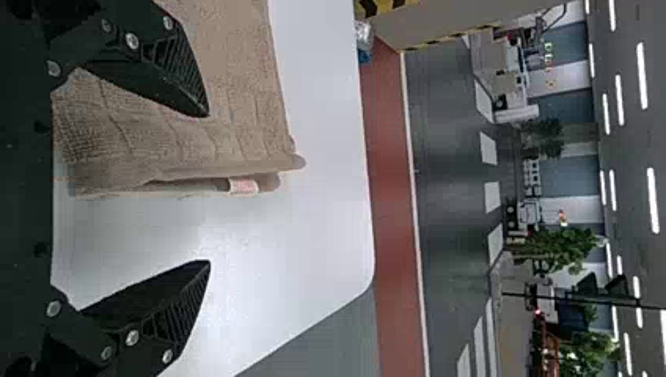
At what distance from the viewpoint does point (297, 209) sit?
1.112 feet

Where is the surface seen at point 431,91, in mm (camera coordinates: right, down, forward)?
(1041, -1064, 3808)

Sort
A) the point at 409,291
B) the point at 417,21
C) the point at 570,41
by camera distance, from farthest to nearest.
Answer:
the point at 570,41 → the point at 409,291 → the point at 417,21

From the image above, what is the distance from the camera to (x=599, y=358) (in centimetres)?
981.3

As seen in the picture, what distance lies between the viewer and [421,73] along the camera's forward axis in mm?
3601

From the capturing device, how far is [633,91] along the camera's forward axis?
7123 mm

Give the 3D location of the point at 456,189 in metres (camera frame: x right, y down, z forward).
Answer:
(1.533, 0.029, 4.420)

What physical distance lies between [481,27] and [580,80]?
1156.3cm

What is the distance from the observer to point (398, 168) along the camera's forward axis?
285.4 cm

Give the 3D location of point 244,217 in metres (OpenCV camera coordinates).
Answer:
(-0.079, 0.026, 0.286)

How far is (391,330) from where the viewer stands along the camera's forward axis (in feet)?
8.520

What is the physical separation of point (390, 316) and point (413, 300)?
47.5 cm

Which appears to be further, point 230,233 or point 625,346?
point 625,346

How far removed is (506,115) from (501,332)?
193.95 inches

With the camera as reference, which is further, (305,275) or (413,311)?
(413,311)

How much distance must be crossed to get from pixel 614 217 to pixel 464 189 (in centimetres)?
813.8

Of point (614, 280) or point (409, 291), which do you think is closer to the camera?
point (409, 291)

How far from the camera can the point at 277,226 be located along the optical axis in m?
0.315

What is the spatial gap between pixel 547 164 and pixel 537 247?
6.003 m

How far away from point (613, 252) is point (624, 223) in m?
1.883

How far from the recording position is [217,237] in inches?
10.43

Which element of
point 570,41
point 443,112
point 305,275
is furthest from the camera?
point 570,41

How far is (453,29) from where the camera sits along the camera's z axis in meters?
2.435
